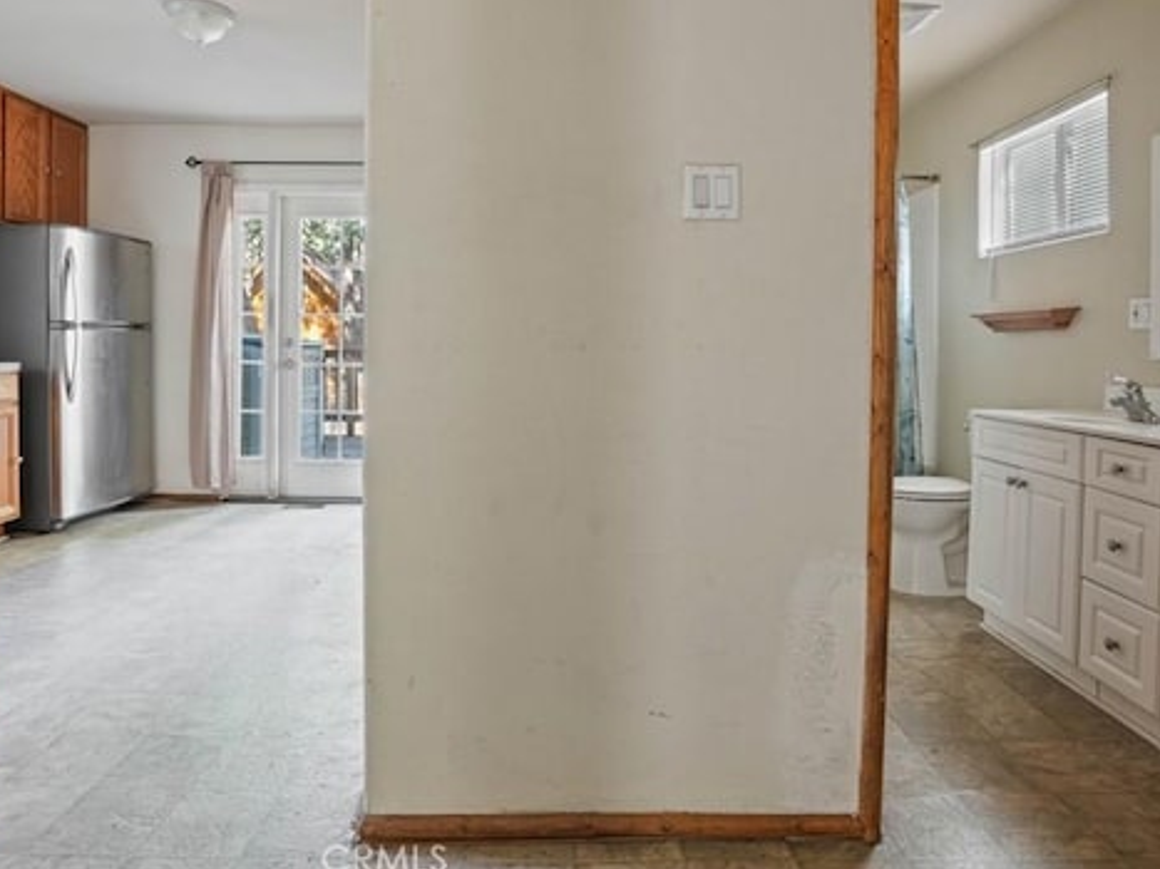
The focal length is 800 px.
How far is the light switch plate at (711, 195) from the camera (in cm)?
165.3
